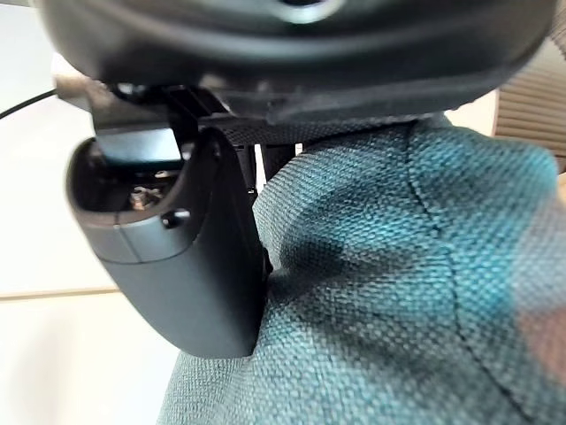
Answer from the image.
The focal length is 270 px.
(1) Estimate the camera's range to the surface at (467,241). Round it. Reply in plain English.
Solution: The distance from the camera to the surface at (467,241) is 6 cm.
(2) What's the z-distance of the fabric at (398,292) from the camera? Round it. Reply in plain English.
Solution: The image puts the fabric at (398,292) at a depth of 6 cm.
(3) Which one is more distant from the lens: the surface at (171,32) or the surface at (224,274)? Reply in plain English.
Solution: Looking at the surface at (171,32) and the surface at (224,274), the one further back is the surface at (224,274).
(4) Distance of the surface at (297,334) from camera < 4 cm? Reply YES or NO.
Solution: NO
(5) What is the distance between the camera and the surface at (368,355)? Round it. Reply in plain English.
Solution: The range from the camera to the surface at (368,355) is 5 cm.
(6) Please estimate how far the surface at (171,32) lies from the fabric at (398,292). Round it. Reply in plain English.
Solution: distance from the surface at (171,32) to the fabric at (398,292) is roughly 6 cm
